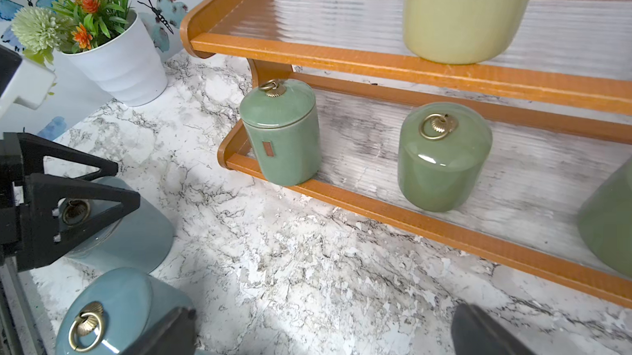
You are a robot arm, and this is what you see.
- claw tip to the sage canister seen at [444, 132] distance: 18 cm
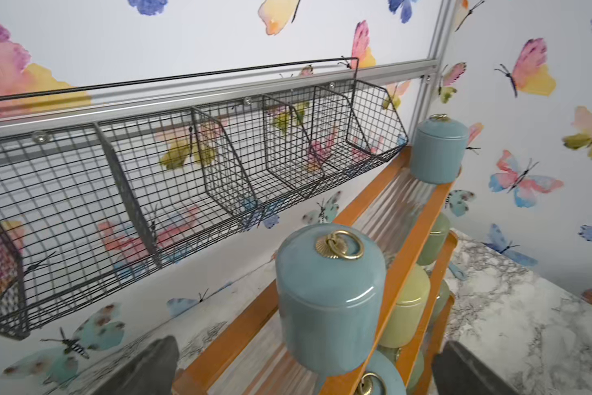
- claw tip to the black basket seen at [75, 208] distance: 38 cm
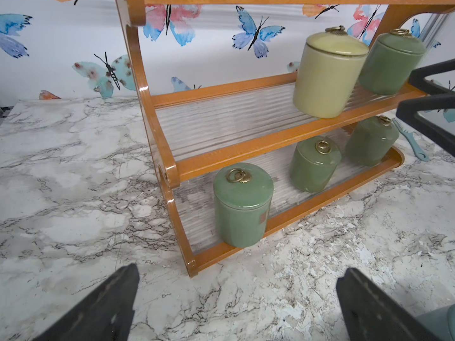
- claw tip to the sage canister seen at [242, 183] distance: 17 cm
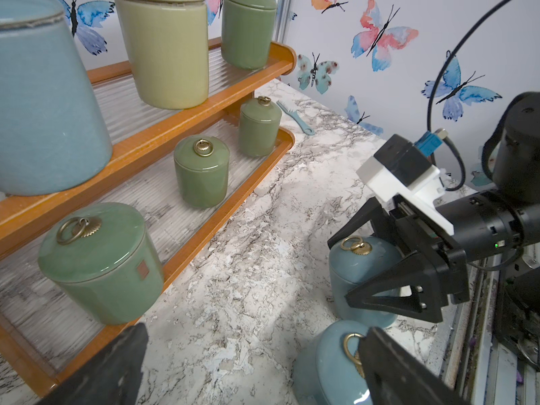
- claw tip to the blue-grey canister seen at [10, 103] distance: 15 cm
